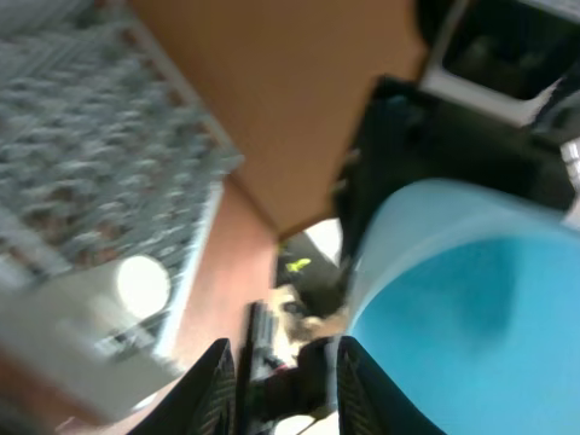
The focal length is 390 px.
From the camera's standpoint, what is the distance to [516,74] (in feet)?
0.530

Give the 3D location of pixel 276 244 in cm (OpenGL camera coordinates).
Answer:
(-3.5, -6.8, -99.0)

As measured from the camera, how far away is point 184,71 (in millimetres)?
764

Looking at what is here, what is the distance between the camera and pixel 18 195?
397mm

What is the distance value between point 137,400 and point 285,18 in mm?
648

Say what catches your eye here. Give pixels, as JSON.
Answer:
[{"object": "cup", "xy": [505, 315]}]

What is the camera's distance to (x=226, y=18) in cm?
71.0

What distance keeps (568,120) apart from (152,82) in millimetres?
625

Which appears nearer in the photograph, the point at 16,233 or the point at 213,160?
the point at 16,233

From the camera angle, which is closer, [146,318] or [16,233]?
[16,233]

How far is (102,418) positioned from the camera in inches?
14.75

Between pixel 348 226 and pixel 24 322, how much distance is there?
287mm

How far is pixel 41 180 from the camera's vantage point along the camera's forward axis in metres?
0.430

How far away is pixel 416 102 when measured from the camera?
0.605 ft

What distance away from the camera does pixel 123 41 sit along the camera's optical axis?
0.648 metres

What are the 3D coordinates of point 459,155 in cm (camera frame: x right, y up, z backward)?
(7.6, 2.8, -17.5)

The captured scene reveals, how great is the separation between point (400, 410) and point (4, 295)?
0.340 m

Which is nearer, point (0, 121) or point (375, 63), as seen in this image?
point (0, 121)
